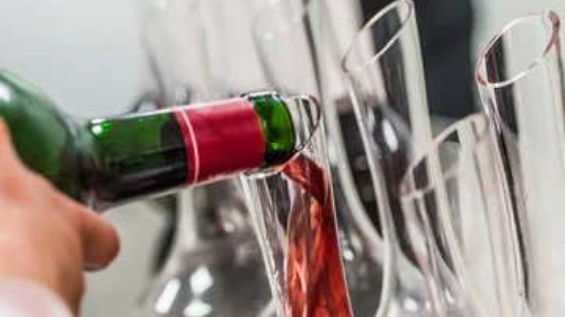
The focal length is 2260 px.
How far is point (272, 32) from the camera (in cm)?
110.8
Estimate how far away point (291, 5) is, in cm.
113.8
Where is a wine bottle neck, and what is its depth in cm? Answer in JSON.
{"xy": [181, 148], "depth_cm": 92.7}
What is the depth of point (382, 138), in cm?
104.4
